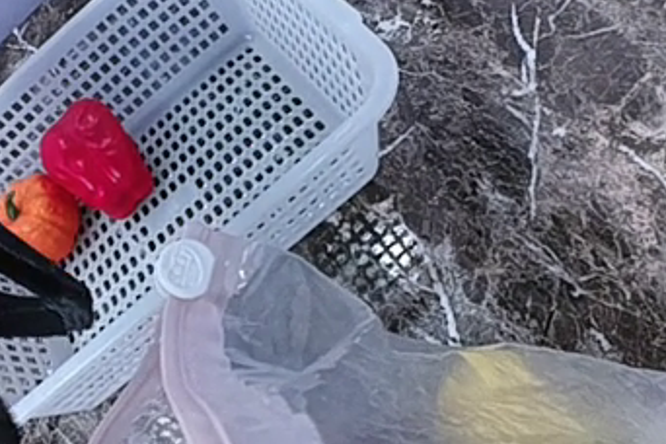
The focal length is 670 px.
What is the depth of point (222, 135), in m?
0.51
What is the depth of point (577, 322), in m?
0.35
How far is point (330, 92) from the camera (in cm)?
45.1
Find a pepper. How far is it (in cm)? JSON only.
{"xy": [90, 152], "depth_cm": 47.8}
